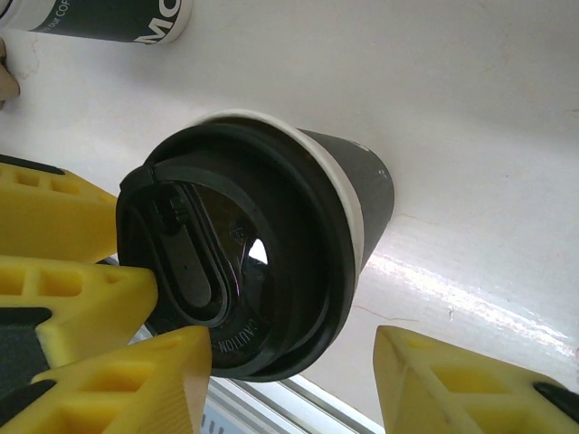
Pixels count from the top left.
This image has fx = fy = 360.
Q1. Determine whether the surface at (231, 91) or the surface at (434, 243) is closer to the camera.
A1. the surface at (434, 243)

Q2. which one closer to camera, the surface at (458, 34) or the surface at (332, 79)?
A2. the surface at (458, 34)

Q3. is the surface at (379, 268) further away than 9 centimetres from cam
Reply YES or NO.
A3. YES

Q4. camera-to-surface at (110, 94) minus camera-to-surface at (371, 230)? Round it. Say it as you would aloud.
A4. sixteen centimetres

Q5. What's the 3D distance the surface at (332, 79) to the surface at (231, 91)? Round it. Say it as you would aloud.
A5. seven centimetres

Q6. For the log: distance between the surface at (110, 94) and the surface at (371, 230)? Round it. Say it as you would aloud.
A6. twenty-six centimetres

